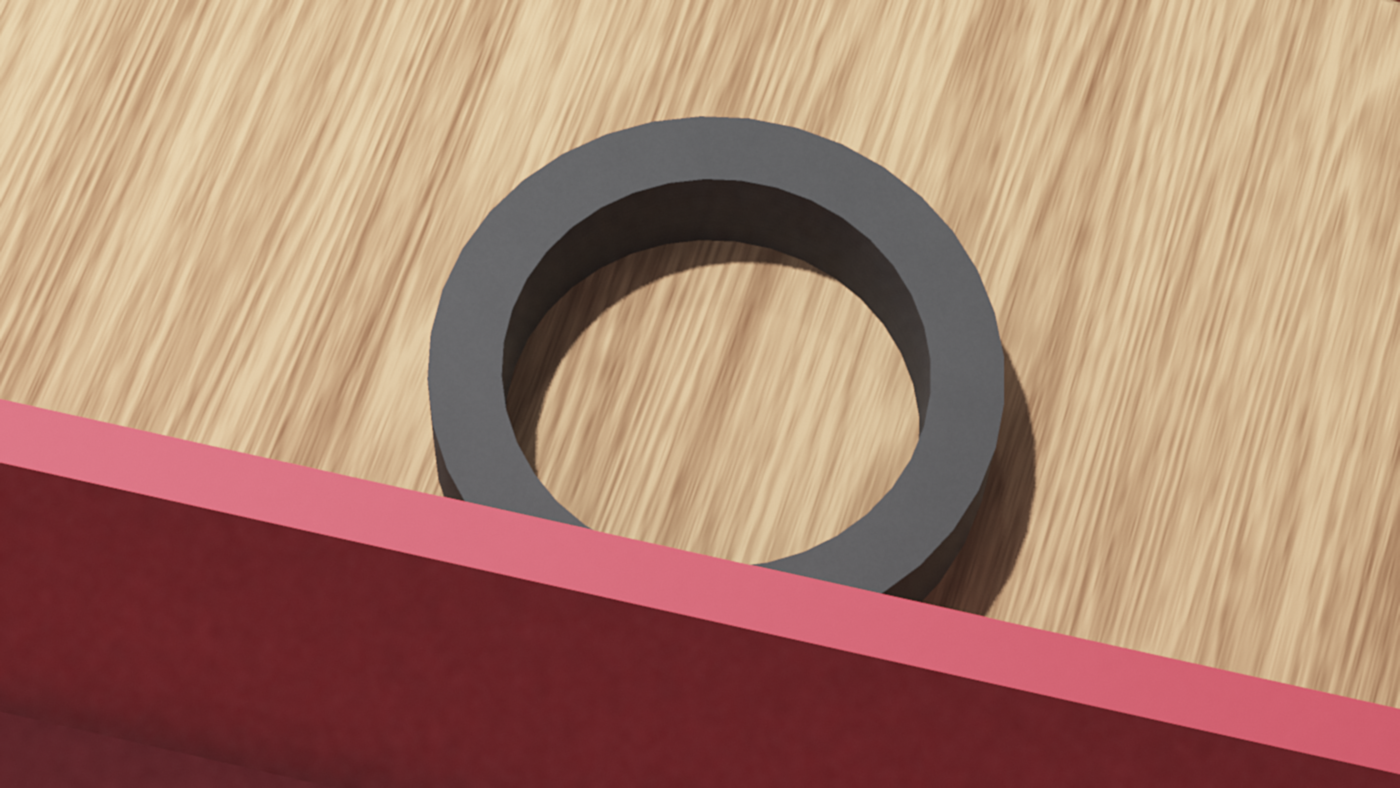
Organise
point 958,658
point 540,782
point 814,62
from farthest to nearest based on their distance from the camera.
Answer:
point 814,62
point 540,782
point 958,658

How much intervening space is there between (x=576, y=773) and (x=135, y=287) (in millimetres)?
142

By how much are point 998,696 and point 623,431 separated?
0.518 ft

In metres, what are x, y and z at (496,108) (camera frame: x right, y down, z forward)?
(-0.039, -0.054, 0.656)

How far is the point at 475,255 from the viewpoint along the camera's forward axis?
616mm

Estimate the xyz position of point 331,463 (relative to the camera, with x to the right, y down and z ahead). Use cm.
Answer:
(-6.7, 1.3, 62.4)

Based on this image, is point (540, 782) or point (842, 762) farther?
point (540, 782)

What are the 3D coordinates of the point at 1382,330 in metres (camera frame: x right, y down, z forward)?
(0.127, -0.012, 0.642)

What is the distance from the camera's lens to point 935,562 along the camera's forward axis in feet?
1.976

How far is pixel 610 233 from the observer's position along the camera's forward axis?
2.073 ft

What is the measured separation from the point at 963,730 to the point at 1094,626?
0.119 meters

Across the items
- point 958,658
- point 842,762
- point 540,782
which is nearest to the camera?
point 958,658

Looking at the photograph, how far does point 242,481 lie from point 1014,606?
0.579 ft

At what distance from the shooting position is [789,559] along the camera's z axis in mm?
593

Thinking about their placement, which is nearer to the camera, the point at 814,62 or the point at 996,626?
the point at 996,626

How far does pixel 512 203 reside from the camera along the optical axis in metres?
0.621

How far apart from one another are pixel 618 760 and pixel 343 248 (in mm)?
139

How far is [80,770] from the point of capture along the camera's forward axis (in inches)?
23.39

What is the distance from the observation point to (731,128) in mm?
628

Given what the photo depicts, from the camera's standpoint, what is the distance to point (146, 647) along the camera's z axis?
55.0cm

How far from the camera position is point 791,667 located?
1.619ft

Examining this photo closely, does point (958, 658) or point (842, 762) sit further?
point (842, 762)

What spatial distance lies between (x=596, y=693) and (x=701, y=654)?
30 millimetres
